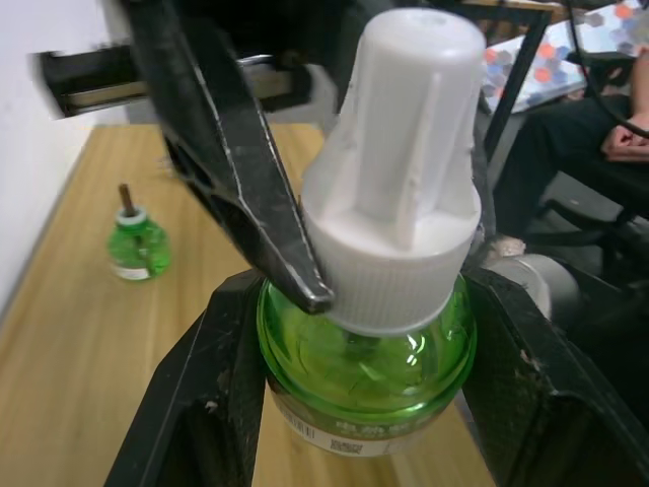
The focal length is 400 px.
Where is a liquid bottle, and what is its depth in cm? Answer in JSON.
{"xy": [137, 245], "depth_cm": 28.9}
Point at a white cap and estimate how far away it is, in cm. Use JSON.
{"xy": [397, 203], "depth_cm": 5.5}
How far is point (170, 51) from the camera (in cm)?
7.1
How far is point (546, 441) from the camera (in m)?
0.061
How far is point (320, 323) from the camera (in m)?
0.068
